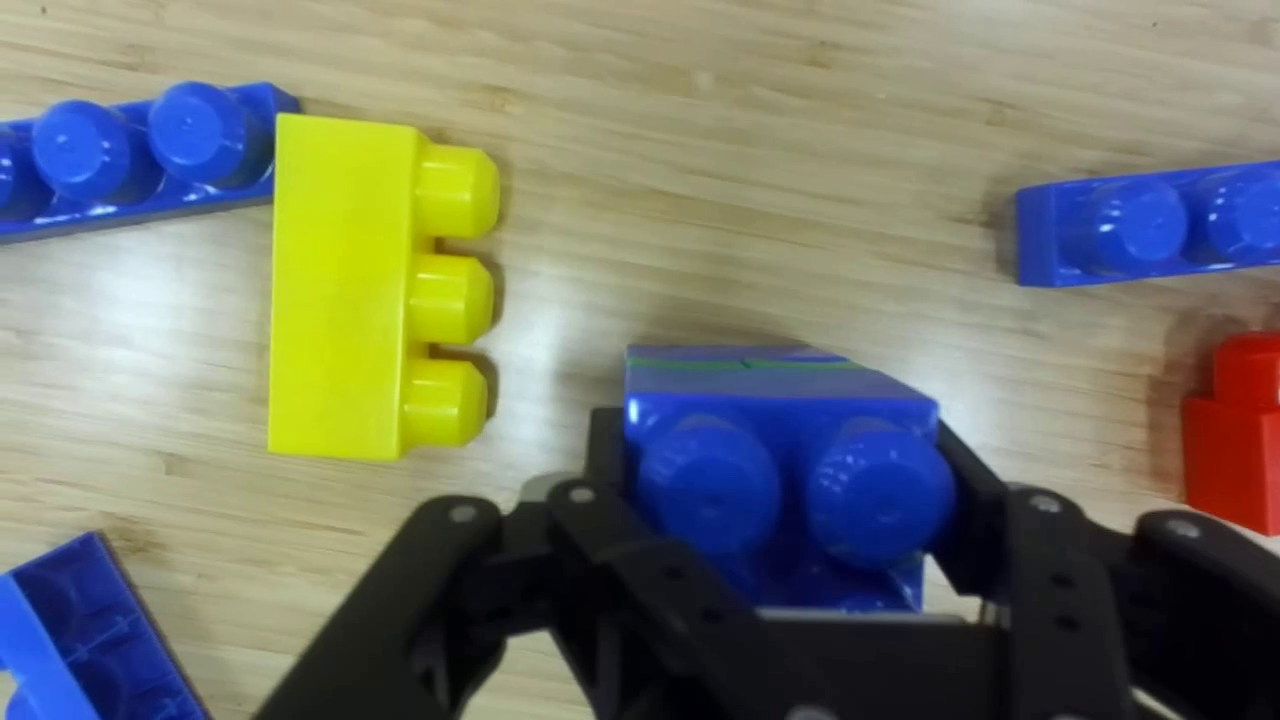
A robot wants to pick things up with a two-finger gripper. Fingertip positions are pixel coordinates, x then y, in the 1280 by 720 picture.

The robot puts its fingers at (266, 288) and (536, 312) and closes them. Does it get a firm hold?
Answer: Yes

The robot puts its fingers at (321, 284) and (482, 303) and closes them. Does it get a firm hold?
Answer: No

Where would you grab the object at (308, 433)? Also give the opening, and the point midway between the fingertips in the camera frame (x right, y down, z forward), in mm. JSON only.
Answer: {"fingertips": [[265, 273], [537, 314]], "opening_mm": 87, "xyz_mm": [-76, -22, 234]}

